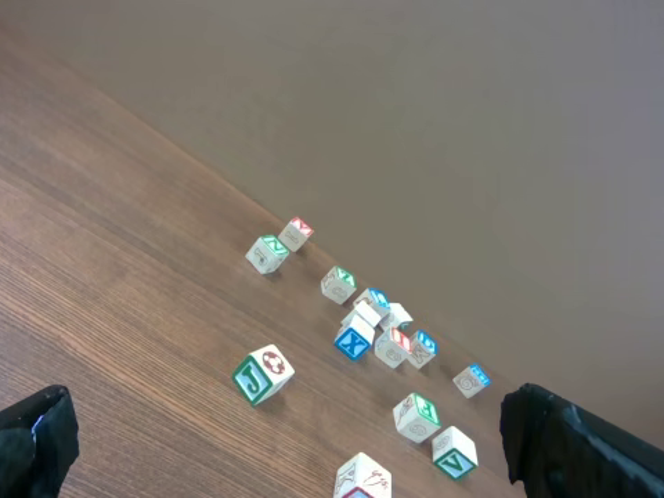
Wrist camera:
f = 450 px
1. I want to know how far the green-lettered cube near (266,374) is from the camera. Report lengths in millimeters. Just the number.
328
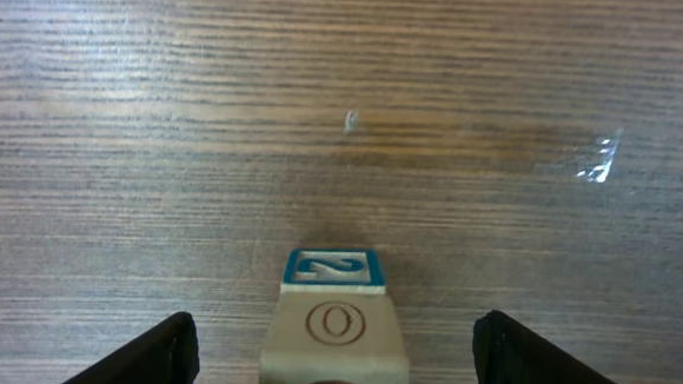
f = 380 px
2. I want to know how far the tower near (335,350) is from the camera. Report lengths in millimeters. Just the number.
77
